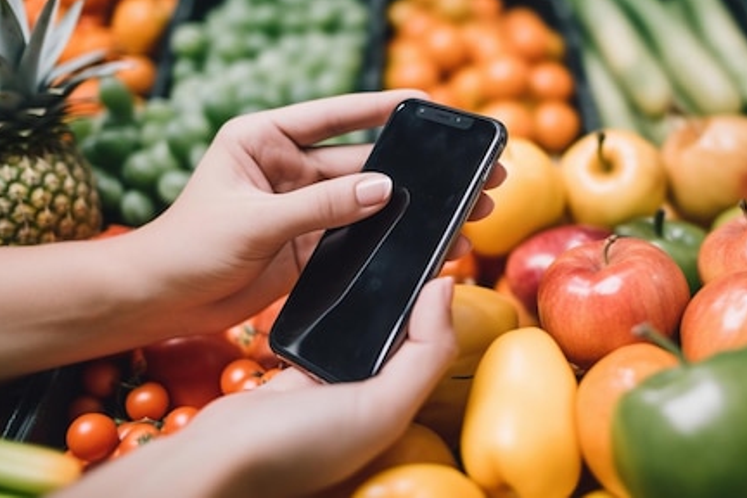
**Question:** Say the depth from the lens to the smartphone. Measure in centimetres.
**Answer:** 52.3

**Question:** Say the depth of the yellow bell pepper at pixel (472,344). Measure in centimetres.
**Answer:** 53.7

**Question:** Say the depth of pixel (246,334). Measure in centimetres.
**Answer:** 59.9

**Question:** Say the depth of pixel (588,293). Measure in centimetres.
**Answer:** 51.1

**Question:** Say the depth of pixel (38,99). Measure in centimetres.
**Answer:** 60.8

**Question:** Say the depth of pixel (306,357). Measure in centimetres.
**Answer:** 50.2

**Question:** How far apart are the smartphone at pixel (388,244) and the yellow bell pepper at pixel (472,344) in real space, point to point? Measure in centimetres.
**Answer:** 7.2

